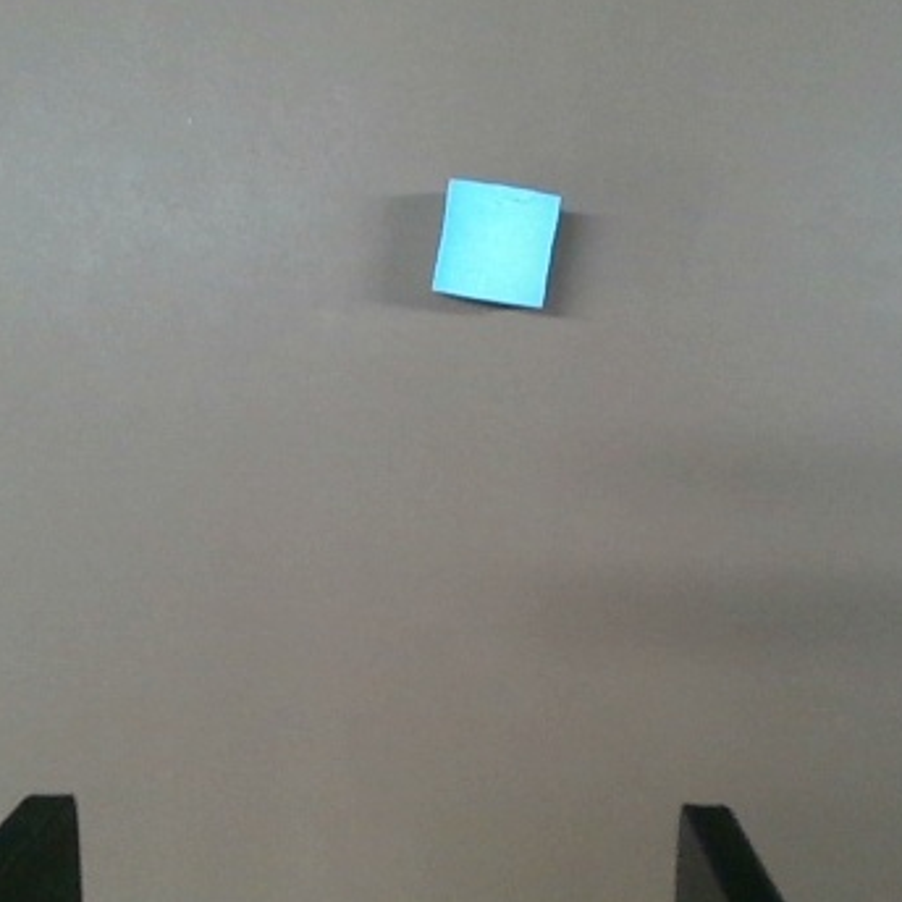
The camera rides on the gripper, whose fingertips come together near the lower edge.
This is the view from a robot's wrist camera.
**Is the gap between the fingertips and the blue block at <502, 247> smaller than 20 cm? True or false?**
false

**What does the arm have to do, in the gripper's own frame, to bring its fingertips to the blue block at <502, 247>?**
4.1 cm right; 15.1 cm up; 39.0 cm forward

